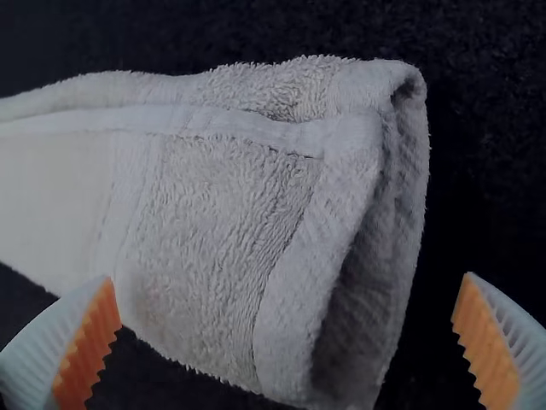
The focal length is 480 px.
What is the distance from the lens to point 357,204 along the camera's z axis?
94mm

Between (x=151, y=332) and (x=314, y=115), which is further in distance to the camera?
(x=151, y=332)

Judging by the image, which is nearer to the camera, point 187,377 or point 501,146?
point 501,146

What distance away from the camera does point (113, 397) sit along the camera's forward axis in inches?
7.76

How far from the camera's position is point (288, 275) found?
0.335 feet

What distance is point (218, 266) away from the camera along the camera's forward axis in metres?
0.11

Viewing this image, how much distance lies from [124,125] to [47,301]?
138mm

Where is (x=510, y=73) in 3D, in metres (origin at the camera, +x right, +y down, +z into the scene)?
(0.057, -0.035, 0.098)

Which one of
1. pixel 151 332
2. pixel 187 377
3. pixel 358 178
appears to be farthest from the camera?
pixel 187 377

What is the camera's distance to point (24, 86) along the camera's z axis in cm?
23.3

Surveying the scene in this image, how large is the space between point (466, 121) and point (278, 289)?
61mm

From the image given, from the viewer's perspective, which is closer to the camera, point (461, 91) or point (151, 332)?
point (461, 91)

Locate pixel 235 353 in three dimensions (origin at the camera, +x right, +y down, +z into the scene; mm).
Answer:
(-11, 34, 112)

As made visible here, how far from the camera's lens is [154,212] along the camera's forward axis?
0.422 feet

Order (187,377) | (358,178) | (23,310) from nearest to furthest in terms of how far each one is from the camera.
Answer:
(358,178)
(187,377)
(23,310)

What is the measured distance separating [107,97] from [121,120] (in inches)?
0.91

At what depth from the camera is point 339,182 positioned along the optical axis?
0.316ft

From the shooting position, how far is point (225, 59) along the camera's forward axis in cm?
14.5

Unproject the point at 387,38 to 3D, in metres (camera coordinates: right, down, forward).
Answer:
(0.029, -0.047, 0.115)

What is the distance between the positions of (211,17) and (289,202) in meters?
0.08

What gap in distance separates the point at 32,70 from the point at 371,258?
8.89 inches

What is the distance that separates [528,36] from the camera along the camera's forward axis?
0.306 feet
